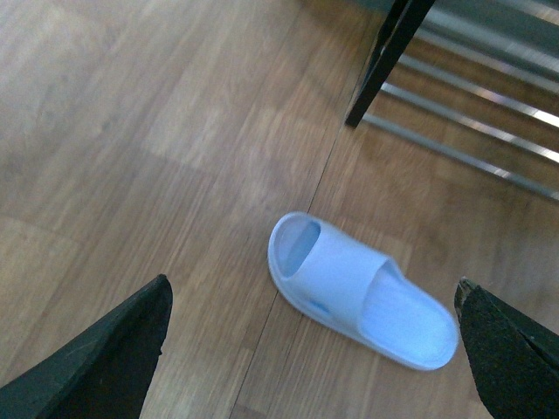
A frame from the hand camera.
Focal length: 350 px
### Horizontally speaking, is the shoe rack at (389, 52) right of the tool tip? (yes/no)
yes

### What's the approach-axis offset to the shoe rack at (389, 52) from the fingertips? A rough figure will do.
approximately 34 centimetres

